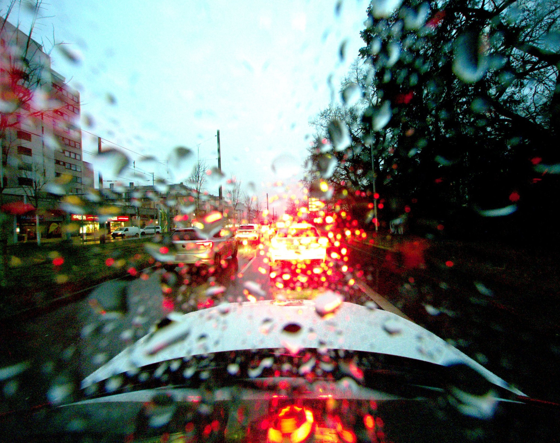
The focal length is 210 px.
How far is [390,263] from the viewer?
7.26 meters

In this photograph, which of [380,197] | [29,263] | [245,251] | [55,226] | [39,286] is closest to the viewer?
[39,286]

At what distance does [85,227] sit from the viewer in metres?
46.6

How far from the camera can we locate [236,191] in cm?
2398

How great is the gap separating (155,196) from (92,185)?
50.0 m

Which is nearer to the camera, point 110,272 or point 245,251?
point 110,272

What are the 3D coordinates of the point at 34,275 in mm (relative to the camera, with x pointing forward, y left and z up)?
(6102, 7277, -1573)

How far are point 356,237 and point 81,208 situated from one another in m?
40.2

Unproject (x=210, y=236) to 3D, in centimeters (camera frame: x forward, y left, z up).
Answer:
(662, 232, -52)

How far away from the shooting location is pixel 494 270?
15.2 feet

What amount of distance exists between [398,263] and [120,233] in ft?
152

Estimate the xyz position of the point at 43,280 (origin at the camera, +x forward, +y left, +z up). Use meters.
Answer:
(5.61, 6.42, -1.59)

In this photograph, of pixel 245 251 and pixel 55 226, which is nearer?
pixel 245 251

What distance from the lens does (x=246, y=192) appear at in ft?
114

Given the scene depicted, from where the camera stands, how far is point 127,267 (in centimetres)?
693

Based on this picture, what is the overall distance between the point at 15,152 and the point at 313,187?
27.5 m

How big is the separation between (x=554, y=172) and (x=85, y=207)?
54455 millimetres

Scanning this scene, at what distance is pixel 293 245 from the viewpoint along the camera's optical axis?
6253 mm

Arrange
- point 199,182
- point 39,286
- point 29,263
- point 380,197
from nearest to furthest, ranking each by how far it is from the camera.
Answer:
point 39,286 → point 29,263 → point 380,197 → point 199,182

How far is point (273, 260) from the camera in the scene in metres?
6.21

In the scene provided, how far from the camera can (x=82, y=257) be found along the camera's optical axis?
10039 millimetres

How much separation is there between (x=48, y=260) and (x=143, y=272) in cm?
658

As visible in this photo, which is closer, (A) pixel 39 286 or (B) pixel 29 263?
(A) pixel 39 286
